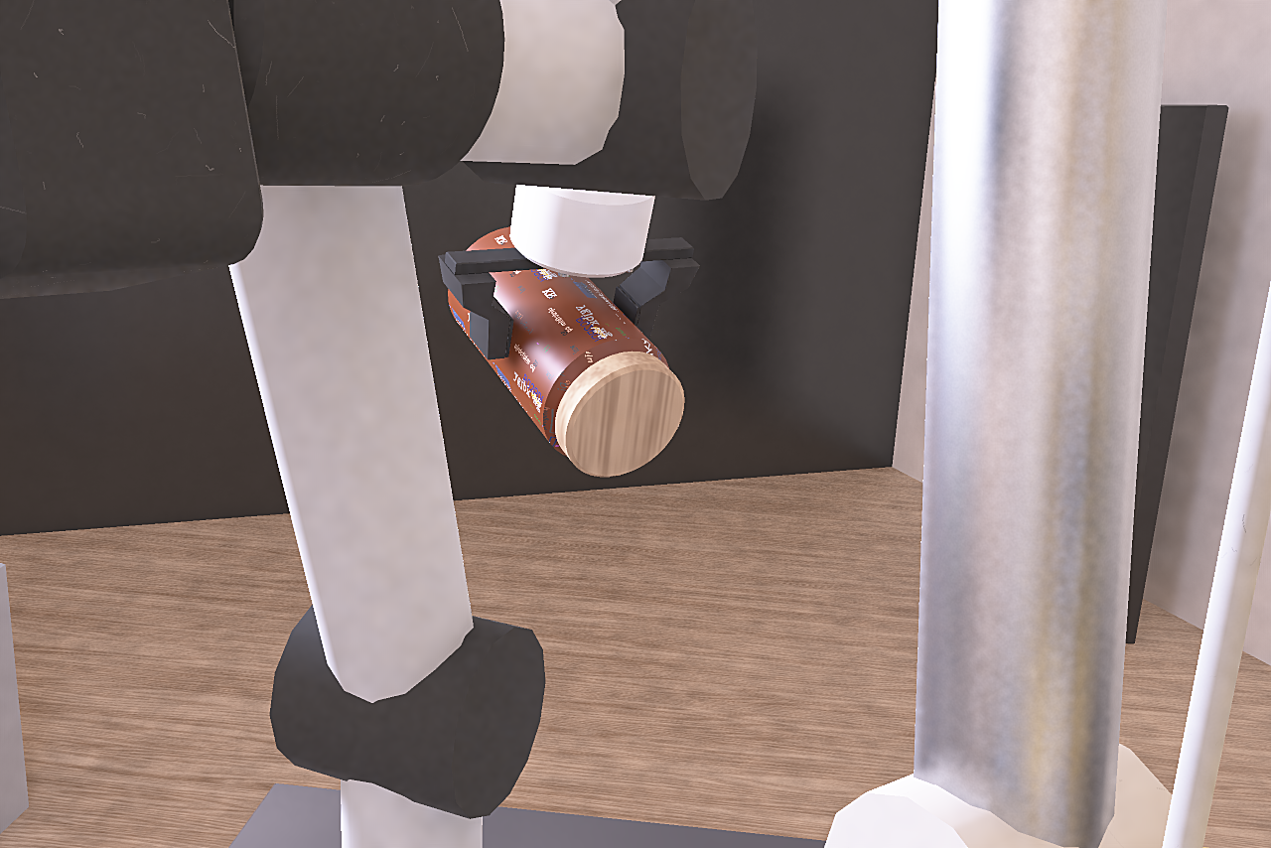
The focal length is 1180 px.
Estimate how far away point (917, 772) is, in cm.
38.2
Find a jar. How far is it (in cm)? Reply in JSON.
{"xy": [581, 368], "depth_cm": 53.1}
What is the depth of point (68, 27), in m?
0.148
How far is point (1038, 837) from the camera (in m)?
0.355
